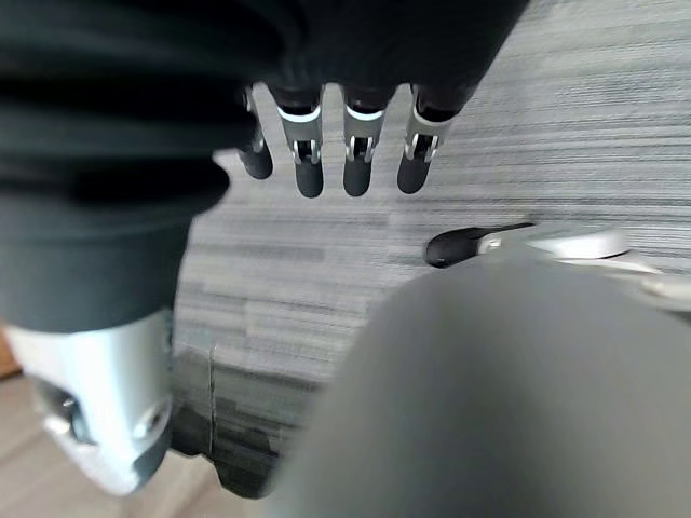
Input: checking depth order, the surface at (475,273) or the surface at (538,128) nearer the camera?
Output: surface at (475,273)
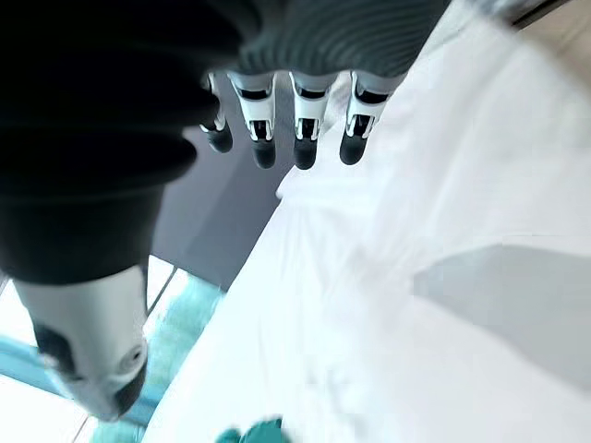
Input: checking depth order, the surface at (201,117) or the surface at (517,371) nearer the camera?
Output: surface at (201,117)
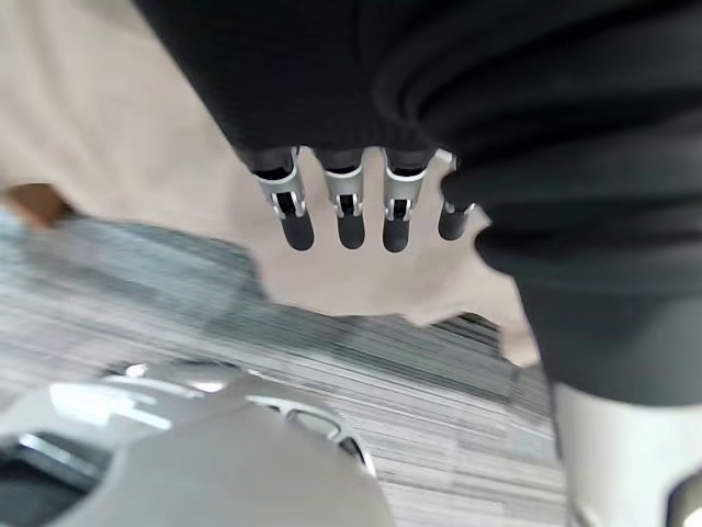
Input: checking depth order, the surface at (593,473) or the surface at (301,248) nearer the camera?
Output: surface at (593,473)
